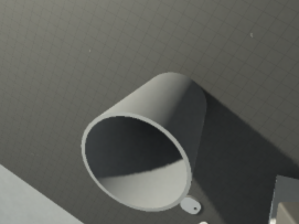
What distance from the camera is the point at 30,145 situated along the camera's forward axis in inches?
17.69

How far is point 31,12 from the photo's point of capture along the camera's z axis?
0.355 meters

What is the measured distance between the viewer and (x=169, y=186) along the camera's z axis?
291 millimetres

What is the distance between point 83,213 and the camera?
473 millimetres

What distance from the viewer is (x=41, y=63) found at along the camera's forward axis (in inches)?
15.01

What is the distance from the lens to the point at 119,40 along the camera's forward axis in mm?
336

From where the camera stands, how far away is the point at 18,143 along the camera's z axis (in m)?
0.457

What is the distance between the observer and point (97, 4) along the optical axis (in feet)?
1.070

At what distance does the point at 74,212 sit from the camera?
479 millimetres
